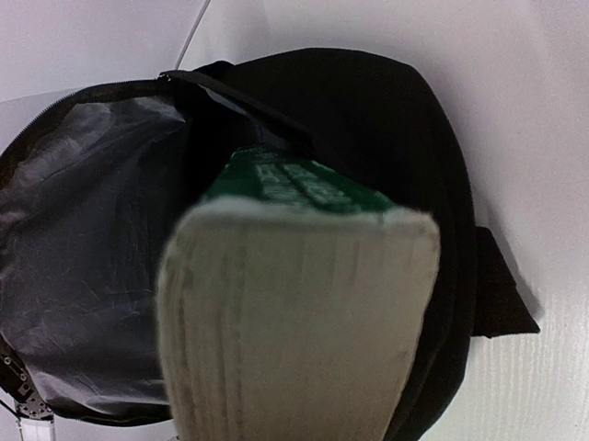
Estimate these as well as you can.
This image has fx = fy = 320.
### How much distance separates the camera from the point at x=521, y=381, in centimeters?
12.2cm

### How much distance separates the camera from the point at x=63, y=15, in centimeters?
33.6cm

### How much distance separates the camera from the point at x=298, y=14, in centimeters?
22.2cm

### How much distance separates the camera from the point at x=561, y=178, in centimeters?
9.8cm

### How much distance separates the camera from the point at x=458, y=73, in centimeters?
12.9cm

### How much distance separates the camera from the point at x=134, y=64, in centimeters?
57.6cm

